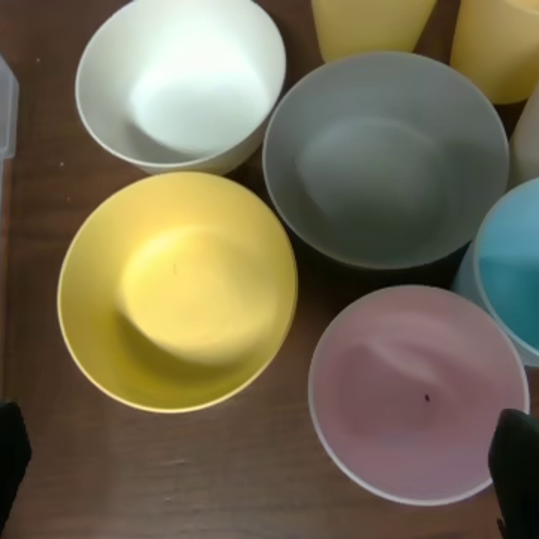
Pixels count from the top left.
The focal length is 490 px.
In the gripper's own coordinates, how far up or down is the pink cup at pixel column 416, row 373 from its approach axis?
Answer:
down 3 inches
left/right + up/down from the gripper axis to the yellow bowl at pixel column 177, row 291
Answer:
left 2 inches / down 2 inches
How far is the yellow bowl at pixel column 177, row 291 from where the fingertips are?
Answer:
about 7 inches
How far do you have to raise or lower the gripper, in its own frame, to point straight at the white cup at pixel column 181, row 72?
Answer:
up 2 inches
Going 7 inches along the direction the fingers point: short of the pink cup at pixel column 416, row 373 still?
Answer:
no
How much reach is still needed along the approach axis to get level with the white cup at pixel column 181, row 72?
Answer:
about 11 inches
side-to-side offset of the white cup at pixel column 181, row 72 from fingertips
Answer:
left 2 inches
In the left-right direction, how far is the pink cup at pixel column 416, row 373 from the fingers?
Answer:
right 3 inches
